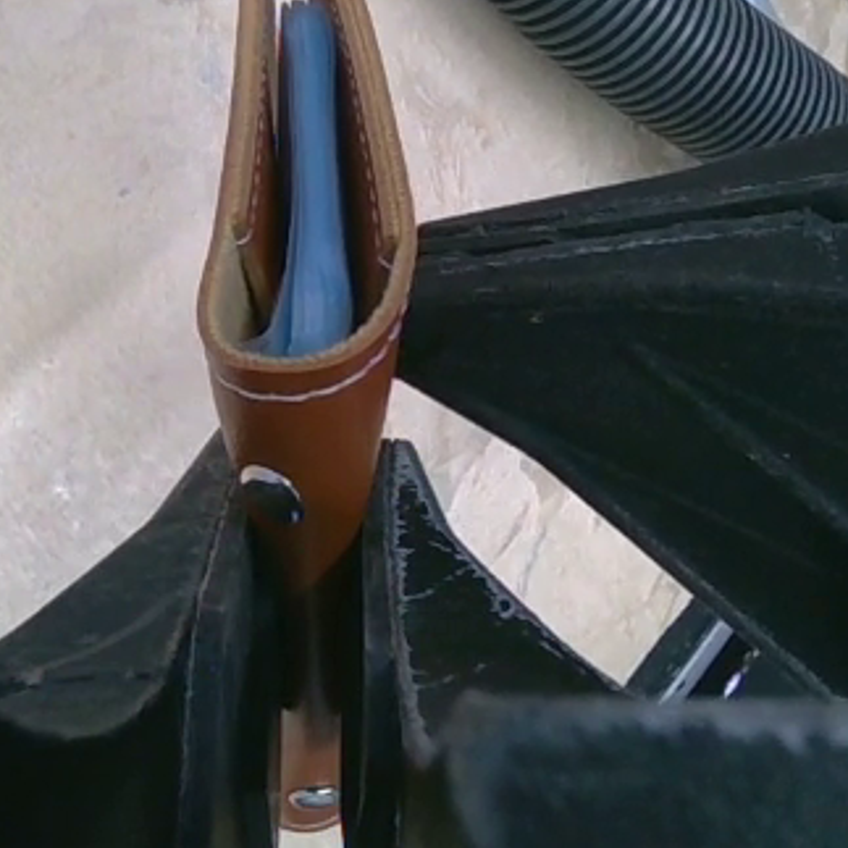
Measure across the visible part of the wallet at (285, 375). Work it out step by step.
Actual span: about 1.6 cm
Edges: (208, 365), (390, 389)
Span in pixels = sqrt((390 - 208)^2 + (389 - 365)^2) = 184 px
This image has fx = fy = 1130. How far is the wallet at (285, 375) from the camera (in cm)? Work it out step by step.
Distance from the camera = focal length * actual span / span in pixels = 1130 * 1.6 / 184 = 9.8 cm
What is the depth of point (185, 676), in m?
0.072
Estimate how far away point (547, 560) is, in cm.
34.3
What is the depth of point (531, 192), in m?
0.335
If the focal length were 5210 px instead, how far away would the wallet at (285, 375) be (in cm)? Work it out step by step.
Distance from the camera = focal length * actual span / span in pixels = 5210 * 1.6 / 184 = 45.3 cm
